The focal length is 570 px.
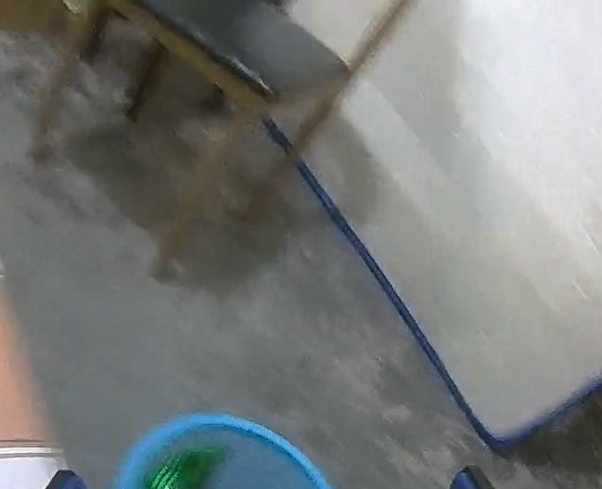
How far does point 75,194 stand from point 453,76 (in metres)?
0.844

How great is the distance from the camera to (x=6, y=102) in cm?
109.2

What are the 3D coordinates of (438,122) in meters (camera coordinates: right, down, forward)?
(0.311, -0.284, 1.257)

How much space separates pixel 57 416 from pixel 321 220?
2.817 feet

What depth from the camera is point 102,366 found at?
0.784m

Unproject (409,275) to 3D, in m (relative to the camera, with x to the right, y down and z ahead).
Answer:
(0.249, 0.067, 1.295)

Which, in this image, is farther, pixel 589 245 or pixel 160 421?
pixel 589 245

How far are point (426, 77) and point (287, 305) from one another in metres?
0.630

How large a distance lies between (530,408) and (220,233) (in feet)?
2.432

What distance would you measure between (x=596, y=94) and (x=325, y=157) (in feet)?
2.296

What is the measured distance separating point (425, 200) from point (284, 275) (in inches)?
14.57

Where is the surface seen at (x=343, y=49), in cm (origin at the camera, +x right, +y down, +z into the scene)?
(11.4, -51.4, 143.7)

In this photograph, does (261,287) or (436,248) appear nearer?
(261,287)

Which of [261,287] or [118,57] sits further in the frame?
[118,57]

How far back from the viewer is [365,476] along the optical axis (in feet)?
2.958

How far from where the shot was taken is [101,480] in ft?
2.155

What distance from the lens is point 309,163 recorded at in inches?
59.16

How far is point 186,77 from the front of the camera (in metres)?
1.570

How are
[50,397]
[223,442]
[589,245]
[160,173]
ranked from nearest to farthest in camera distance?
[223,442] → [50,397] → [589,245] → [160,173]

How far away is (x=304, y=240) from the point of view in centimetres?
130.7

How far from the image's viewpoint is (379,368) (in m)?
1.124

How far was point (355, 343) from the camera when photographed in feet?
3.747

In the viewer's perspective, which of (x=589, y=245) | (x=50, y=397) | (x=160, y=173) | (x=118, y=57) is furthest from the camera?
(x=118, y=57)
